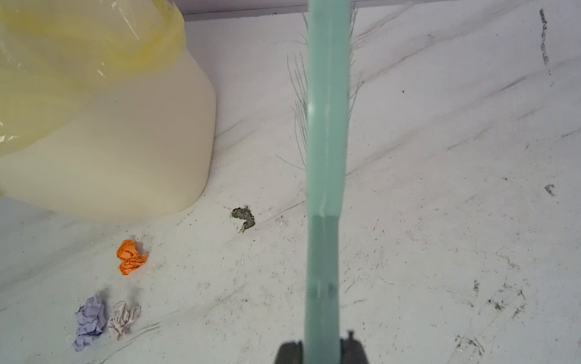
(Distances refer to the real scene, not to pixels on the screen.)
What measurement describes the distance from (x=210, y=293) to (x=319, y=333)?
0.34 metres

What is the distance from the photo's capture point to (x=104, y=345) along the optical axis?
439 mm

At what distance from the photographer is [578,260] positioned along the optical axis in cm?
31.3

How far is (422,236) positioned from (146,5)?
313 millimetres

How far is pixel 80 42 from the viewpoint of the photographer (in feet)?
0.90

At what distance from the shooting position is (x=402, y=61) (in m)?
0.43

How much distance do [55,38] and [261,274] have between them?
260mm

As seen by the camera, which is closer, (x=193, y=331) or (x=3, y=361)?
(x=193, y=331)

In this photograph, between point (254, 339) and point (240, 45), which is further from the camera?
point (240, 45)

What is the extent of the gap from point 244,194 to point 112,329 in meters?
0.19

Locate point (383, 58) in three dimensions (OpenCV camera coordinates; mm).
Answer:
(112, -139, 444)

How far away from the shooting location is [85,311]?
17.39 inches

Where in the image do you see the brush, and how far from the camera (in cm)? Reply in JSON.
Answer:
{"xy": [326, 76], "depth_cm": 8.9}

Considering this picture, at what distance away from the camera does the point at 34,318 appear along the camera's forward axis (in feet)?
1.58

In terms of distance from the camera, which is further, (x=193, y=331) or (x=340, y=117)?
(x=193, y=331)

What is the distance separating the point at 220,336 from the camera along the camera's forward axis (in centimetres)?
39.8

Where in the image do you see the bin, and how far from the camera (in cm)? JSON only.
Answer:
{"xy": [119, 158], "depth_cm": 34.5}

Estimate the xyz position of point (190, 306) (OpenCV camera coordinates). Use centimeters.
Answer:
(-10.0, 11.6, 42.0)

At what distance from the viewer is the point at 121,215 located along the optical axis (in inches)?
17.27
